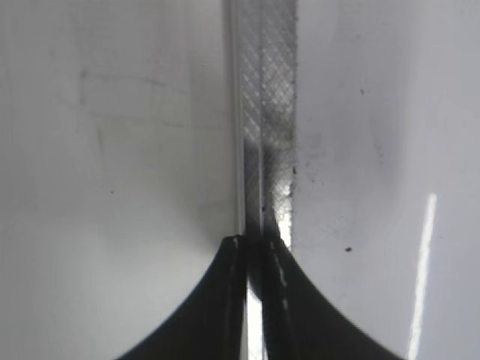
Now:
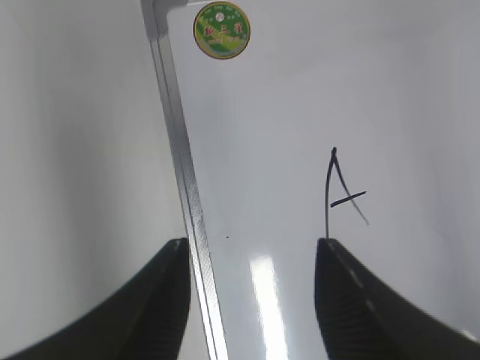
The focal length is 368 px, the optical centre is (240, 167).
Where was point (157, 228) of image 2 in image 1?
[155, 183]
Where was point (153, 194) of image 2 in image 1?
[152, 82]
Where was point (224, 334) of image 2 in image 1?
out of view
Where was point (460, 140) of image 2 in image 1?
out of view
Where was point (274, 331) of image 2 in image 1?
out of view
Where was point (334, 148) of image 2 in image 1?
out of view
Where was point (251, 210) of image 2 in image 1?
[429, 172]
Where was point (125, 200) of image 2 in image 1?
[60, 87]
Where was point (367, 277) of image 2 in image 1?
on the gripper
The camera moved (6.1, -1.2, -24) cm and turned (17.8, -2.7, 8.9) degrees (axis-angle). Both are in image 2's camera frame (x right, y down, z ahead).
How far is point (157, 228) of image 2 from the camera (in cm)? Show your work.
Same point in image 1: (155, 183)
Lens distortion: small
With the camera's turn undone = (155, 183) rotated by (-17.8, 2.7, -8.9) degrees = (181, 315)
Parallax in y = 315 - 228 = 87 px
Pixels from centre = 315 - 167 = 148 px
Depth = (focal length * move down - pixels from centre * move ahead) / parallax = (368 * (-1.2) - 148 * (-24)) / 87 = (-441.6 - (-3552)) / 87 = 3110.4 / 87 = 35.8 cm
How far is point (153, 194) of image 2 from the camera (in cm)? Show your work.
Same point in image 1: (152, 82)
Lens distortion: small
With the camera's turn undone = (152, 82) rotated by (-17.8, 2.7, -8.9) degrees = (169, 211)
Parallax in y = 211 - 194 = 17 px
Pixels from centre = 211 - 167 = 44 px
Depth = (focal length * move down - pixels from centre * move ahead) / parallax = (368 * (-1.2) - 44 * (-24)) / 17 = (-441.6 - (-1056)) / 17 = 614.4 / 17 = 36.1 cm
